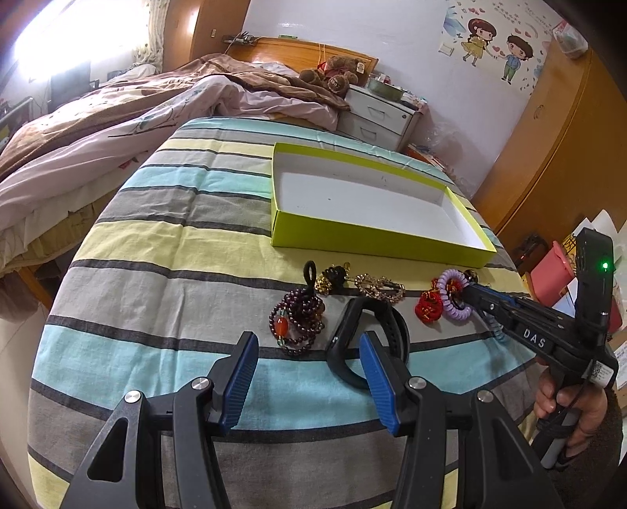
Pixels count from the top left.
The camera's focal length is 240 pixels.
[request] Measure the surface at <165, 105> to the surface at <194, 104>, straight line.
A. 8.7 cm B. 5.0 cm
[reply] A
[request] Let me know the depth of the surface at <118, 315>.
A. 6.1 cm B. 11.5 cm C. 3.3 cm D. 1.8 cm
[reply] B
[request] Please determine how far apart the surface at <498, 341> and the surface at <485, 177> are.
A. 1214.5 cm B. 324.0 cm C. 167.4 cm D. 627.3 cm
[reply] C
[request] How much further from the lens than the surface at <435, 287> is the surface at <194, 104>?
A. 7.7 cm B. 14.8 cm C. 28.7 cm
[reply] C
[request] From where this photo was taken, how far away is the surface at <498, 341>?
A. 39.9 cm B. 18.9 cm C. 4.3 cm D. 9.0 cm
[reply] B
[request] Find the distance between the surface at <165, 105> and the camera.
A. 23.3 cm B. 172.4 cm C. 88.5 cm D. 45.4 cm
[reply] D
